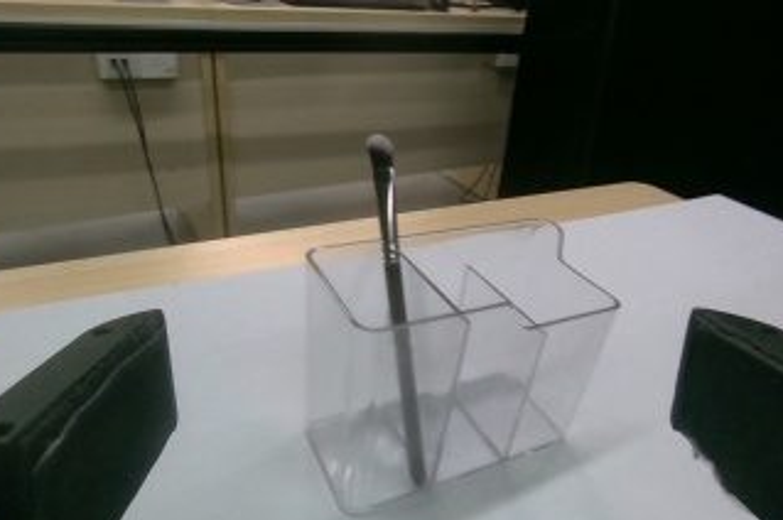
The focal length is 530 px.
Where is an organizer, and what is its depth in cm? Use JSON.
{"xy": [504, 329], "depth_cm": 20.3}
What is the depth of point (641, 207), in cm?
61.3
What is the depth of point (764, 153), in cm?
103.8
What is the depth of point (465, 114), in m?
1.760
